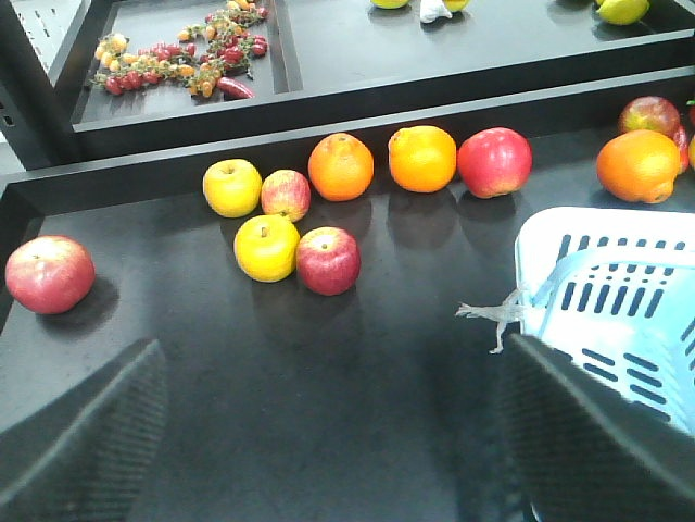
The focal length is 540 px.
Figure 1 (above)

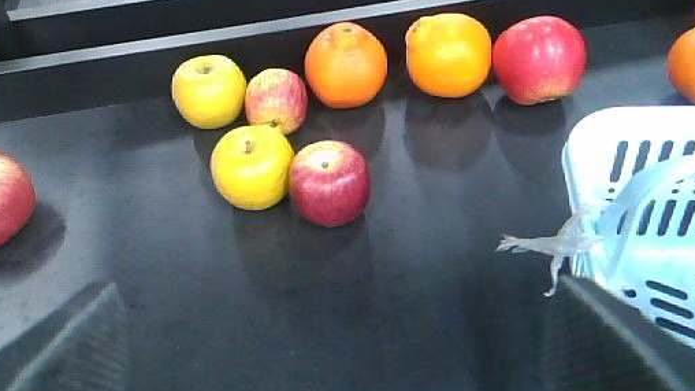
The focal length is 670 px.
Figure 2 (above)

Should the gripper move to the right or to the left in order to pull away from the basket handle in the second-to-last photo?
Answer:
left
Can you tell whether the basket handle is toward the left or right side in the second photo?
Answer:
right
